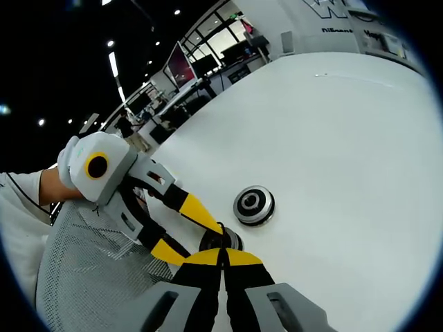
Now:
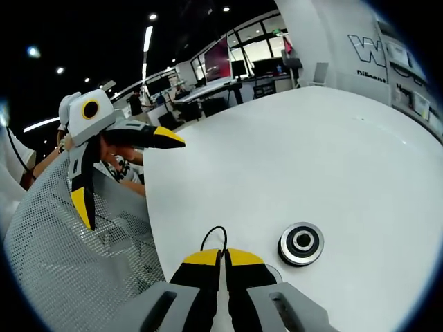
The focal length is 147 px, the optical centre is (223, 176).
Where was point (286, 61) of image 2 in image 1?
[251, 42]
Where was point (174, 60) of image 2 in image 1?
[146, 75]
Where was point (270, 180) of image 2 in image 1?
[232, 159]
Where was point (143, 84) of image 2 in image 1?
[125, 106]
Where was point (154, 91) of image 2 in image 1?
[137, 110]
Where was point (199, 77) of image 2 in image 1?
[175, 83]
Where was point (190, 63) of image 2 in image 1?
[162, 72]
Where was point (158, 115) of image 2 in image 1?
[149, 131]
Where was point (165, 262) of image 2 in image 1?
hidden
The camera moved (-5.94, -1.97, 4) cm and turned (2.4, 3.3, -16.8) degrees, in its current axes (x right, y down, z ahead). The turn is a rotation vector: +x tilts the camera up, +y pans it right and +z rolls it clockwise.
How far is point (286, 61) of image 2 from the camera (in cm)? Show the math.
Same point in image 1: (251, 42)
Lens distortion: too large to triangulate
Depth ≈ 167.2 cm
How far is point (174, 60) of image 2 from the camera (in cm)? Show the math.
Same point in image 1: (146, 75)
Lens distortion: too large to triangulate
Depth ≈ 374.9 cm
